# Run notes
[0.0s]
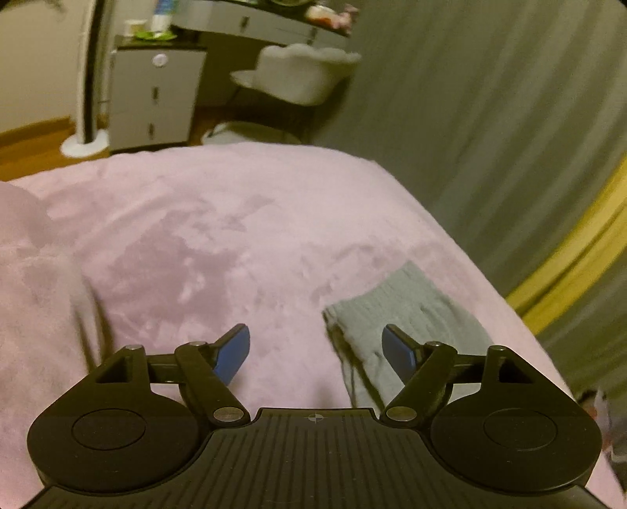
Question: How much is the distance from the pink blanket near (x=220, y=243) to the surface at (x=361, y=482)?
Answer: The estimated distance from the surface at (x=361, y=482) to the pink blanket near (x=220, y=243) is 324 millimetres.

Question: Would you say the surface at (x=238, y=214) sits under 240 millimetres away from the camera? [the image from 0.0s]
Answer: No.

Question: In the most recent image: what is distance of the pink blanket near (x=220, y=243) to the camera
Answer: The distance between the camera and the pink blanket near (x=220, y=243) comes out to 336 millimetres.

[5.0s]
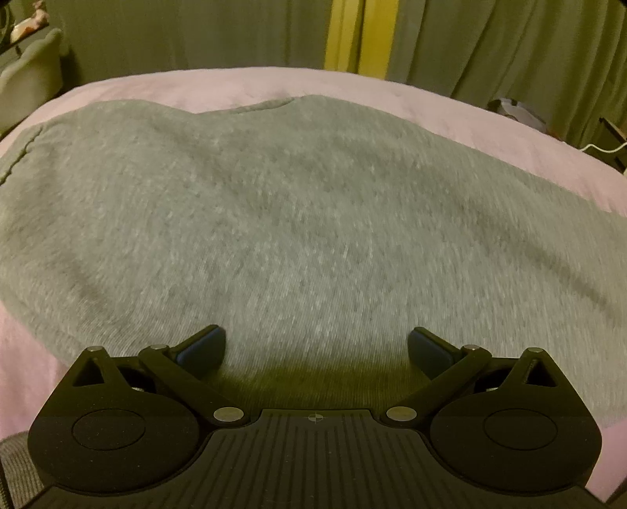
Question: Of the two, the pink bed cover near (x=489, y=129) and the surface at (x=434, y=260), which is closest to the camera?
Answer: Looking at the pink bed cover near (x=489, y=129) and the surface at (x=434, y=260), the camera sits closer to the surface at (x=434, y=260).

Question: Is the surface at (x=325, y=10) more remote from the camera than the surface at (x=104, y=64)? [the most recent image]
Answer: No.

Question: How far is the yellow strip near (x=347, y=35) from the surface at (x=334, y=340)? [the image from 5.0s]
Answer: The direct distance between the yellow strip near (x=347, y=35) and the surface at (x=334, y=340) works out to 1045 millimetres.

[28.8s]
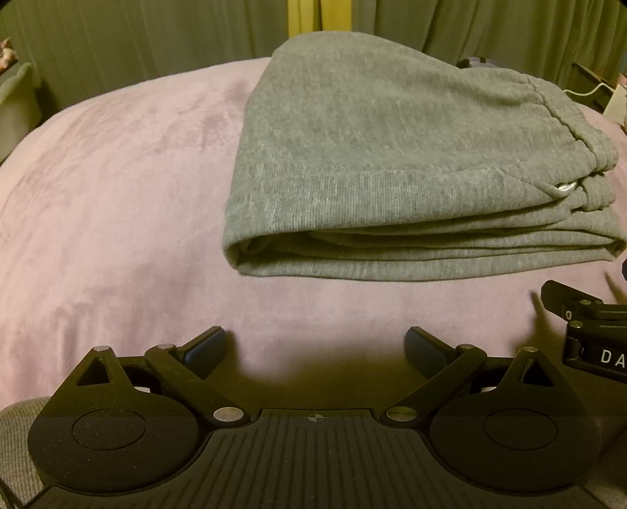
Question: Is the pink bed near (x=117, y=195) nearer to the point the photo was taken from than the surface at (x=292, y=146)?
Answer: No.

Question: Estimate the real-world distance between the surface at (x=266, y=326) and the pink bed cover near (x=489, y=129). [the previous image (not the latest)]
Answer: Between the surface at (x=266, y=326) and the pink bed cover near (x=489, y=129), the distance is 387 millimetres.

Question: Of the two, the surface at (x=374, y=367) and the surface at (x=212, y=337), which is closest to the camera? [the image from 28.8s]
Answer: Of the surface at (x=374, y=367) and the surface at (x=212, y=337), the shallower in depth is the surface at (x=212, y=337).

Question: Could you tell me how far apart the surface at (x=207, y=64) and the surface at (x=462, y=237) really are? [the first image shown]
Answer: The 3D distance between the surface at (x=207, y=64) and the surface at (x=462, y=237) comes to 1292 millimetres.

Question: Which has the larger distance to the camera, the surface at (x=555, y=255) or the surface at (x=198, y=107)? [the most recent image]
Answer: Seen from the camera, of the surface at (x=555, y=255) and the surface at (x=198, y=107) the further one is the surface at (x=198, y=107).

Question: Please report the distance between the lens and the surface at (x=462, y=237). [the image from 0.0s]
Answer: The depth of the surface at (x=462, y=237) is 1135 millimetres.

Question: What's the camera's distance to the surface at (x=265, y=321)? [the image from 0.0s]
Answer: From where the picture was taken, the surface at (x=265, y=321) is about 297 millimetres away.

